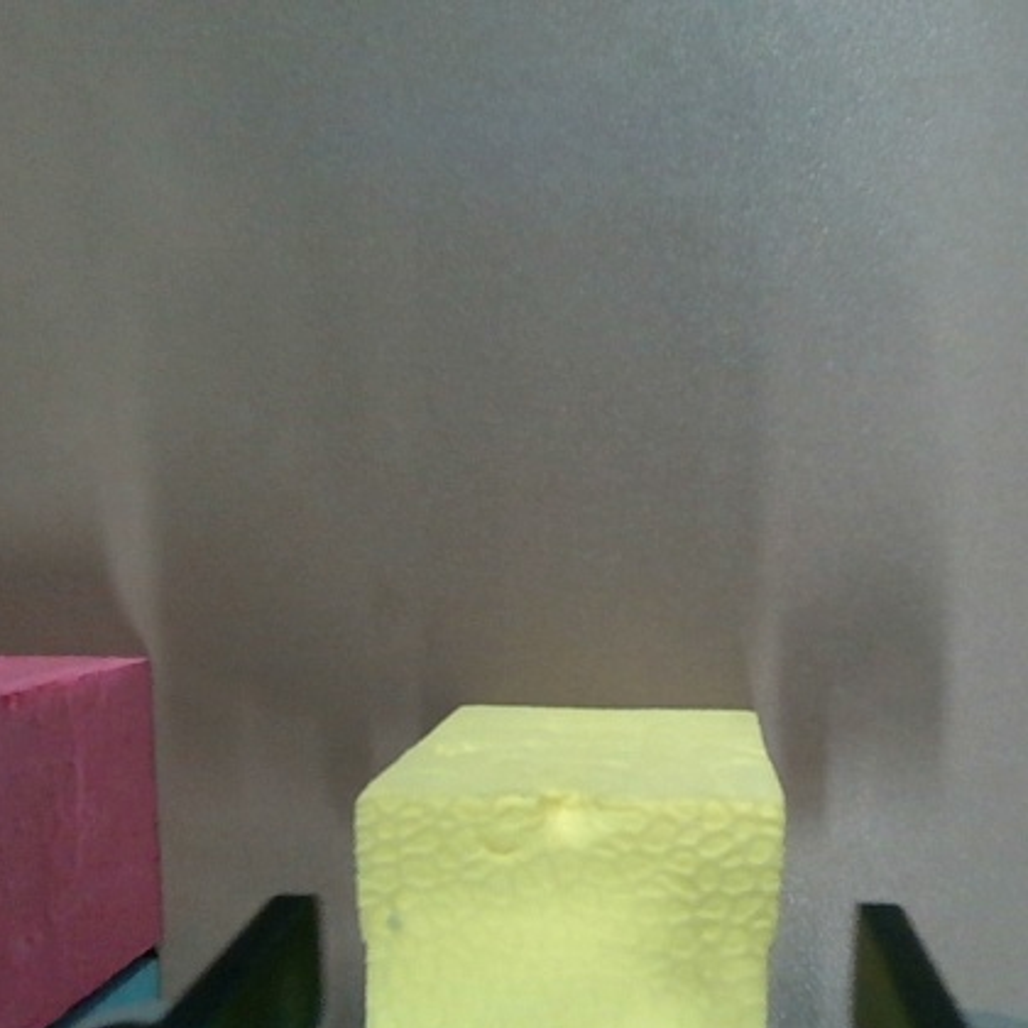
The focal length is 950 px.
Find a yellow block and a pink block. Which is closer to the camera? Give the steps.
Yellow block: pixel (573, 867), depth ≈ 12.5 cm
Pink block: pixel (8, 789), depth ≈ 15.1 cm
Depths: 12.5 < 15.1
Closer: yellow block
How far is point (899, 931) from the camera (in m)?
0.14
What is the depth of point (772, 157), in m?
0.18
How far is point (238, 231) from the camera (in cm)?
18.5
